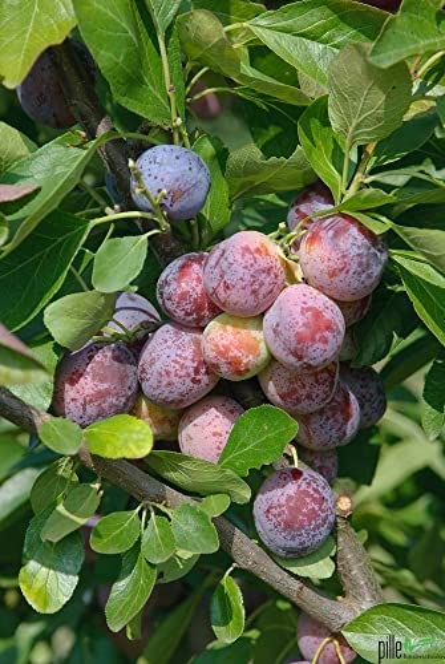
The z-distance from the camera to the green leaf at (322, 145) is 815 millimeters.
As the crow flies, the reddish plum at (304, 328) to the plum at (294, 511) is 95 millimeters.
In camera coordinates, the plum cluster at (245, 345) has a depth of 799 millimeters.
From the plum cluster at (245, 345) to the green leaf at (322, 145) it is 105 millimeters.
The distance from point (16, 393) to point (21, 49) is 162 millimeters.
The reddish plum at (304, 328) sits 776 millimeters from the camera.
